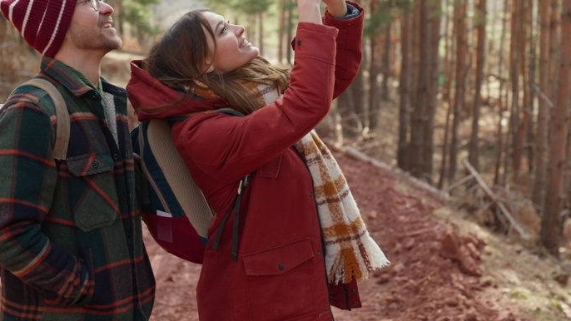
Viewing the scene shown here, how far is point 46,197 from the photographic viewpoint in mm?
2445

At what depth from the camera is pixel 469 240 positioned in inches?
300

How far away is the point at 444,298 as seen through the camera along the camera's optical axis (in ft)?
19.7

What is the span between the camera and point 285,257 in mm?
2584

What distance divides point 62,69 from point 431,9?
40.3ft

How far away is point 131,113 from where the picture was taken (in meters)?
13.5

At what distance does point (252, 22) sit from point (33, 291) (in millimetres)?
45087

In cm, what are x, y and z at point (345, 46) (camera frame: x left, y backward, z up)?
(-22, -294, 41)

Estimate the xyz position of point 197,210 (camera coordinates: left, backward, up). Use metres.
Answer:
(0.28, -2.65, -0.16)

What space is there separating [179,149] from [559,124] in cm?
899

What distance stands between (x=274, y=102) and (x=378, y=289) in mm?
4757

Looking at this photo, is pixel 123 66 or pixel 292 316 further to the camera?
pixel 123 66

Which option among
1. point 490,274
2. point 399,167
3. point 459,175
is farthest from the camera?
point 459,175

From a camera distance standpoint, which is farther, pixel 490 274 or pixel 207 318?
pixel 490 274

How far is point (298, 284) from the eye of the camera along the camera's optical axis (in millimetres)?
2602

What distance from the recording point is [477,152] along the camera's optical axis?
70.3 ft

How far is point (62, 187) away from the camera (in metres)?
2.52

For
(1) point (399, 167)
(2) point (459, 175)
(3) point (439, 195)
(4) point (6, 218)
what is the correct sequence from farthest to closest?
(2) point (459, 175) > (1) point (399, 167) > (3) point (439, 195) > (4) point (6, 218)

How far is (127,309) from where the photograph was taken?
2595mm

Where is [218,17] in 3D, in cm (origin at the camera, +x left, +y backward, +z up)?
(22, -262, 46)

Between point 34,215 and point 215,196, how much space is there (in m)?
0.57

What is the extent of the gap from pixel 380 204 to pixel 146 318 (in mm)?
7547

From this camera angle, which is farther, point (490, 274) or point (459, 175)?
point (459, 175)
